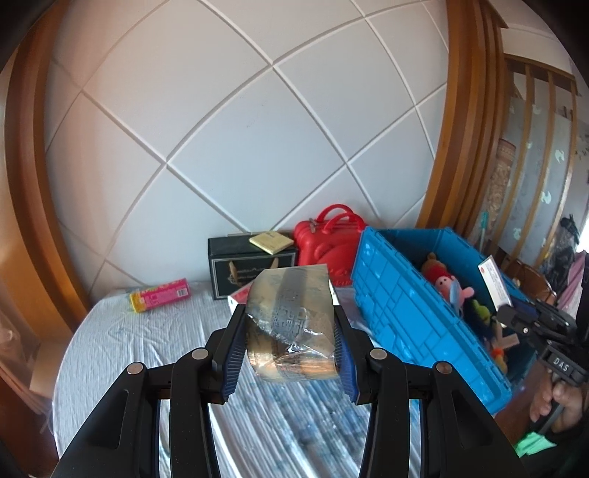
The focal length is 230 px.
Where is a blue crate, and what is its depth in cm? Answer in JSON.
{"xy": [409, 319], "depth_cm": 44.7}
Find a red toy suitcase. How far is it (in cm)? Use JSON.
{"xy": [330, 243], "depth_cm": 71.8}
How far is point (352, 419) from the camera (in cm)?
43.2
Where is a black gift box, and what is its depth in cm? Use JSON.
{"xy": [236, 261], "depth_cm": 67.4}
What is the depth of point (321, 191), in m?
0.80
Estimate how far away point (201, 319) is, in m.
0.66
